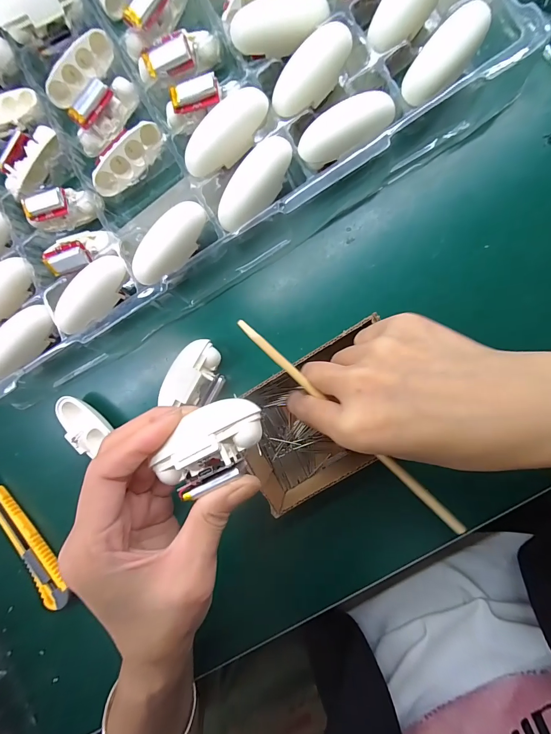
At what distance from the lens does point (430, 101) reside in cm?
20.7

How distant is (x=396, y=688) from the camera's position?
10.53 inches

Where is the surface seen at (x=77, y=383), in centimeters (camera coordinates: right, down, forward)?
(-16.7, 1.4, 28.0)

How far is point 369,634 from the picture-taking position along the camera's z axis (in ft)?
1.050

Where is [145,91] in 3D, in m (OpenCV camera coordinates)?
(-0.096, -0.202, 0.244)

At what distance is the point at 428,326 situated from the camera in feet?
0.552

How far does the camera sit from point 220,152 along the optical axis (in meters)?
0.224

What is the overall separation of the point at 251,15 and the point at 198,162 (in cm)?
10.1

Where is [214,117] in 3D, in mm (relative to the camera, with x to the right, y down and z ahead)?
(-40, -163, 217)

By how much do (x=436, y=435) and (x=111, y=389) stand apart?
257mm

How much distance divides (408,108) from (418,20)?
58 millimetres

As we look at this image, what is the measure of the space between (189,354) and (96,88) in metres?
0.211

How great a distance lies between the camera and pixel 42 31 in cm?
26.1

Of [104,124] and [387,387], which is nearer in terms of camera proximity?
[387,387]

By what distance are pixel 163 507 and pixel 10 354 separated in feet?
0.546

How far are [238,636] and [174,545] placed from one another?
164 millimetres

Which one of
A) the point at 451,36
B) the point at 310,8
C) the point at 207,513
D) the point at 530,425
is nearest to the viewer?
the point at 530,425

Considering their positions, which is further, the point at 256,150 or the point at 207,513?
the point at 256,150

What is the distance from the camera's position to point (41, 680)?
0.953 ft

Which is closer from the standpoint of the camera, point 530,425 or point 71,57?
point 530,425

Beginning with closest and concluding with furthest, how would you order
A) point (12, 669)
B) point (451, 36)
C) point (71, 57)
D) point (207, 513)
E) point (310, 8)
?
point (207, 513)
point (451, 36)
point (310, 8)
point (71, 57)
point (12, 669)

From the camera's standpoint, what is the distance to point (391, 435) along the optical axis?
0.508 feet

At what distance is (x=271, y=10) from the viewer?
220mm
